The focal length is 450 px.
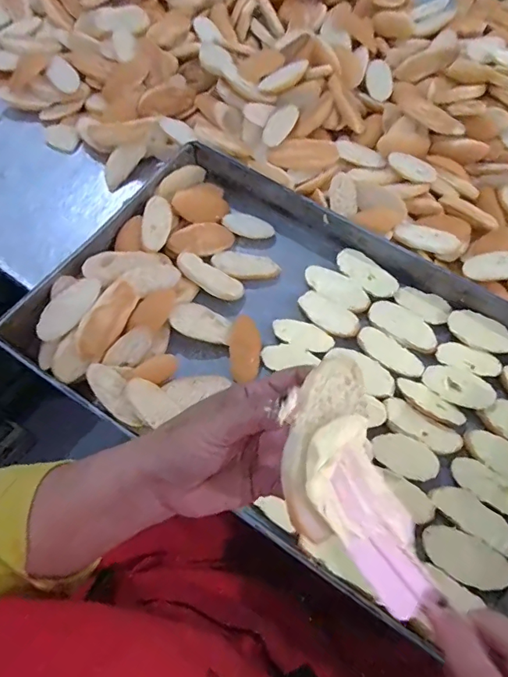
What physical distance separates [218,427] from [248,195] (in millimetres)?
440

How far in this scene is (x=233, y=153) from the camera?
64.1cm

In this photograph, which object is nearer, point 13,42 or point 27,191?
point 27,191

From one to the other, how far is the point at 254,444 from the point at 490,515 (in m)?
0.314

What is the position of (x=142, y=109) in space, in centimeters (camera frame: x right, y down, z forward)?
(-17.1, -35.7, 70.0)

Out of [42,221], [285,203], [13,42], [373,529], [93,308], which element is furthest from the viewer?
[13,42]

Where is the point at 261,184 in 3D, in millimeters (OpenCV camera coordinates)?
(12, -209, 600)

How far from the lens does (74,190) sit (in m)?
0.673

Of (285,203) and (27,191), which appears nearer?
(285,203)

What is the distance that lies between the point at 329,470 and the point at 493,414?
35.3 centimetres

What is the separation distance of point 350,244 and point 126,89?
0.446m

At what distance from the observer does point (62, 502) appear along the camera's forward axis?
0.982ft

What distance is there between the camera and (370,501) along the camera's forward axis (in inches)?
9.41

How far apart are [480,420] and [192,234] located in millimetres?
428

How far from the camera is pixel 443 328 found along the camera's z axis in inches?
21.38

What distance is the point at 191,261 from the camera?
566 millimetres

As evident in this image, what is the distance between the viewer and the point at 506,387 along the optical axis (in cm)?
51.0

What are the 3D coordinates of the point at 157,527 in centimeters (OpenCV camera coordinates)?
(-10.1, 20.0, 48.4)

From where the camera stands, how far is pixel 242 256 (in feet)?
2.008

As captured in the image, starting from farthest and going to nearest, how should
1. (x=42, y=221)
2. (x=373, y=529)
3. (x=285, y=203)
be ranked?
1. (x=42, y=221)
2. (x=285, y=203)
3. (x=373, y=529)

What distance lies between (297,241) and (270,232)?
4.0cm

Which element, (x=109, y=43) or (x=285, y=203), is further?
(x=109, y=43)

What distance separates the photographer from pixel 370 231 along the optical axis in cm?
57.2
